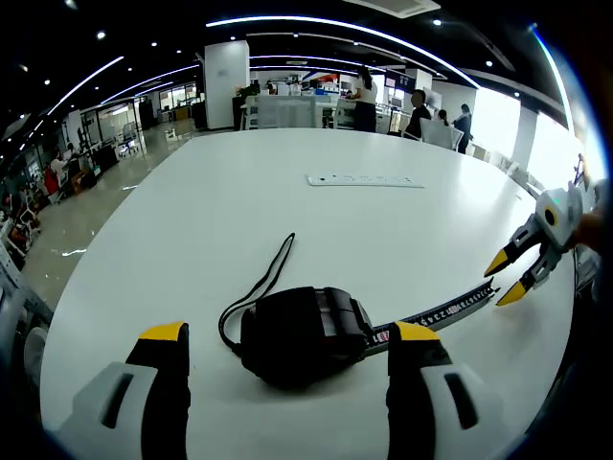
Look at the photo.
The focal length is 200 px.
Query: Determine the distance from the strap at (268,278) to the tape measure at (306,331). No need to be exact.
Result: 13cm.
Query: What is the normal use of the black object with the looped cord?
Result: Measuring lengths
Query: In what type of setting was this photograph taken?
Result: The photograph was taken in a large, open-plan indoor space resembling an office.
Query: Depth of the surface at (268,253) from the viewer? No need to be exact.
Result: 24cm.
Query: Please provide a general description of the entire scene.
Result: A black tape measure with a wrist cord lies on a white table, its tape partly extended toward a second gripper at the right. A flat, pale strip lies farther back on the table, and the camera's own gripper fingers with yellow tips appear in the foreground. Several people and items of office furniture are visible in the background beneath linear ceiling lights.
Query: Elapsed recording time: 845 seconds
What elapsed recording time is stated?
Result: The stated elapsed recording time is 845 seconds.
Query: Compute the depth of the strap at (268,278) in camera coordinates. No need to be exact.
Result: 22cm.
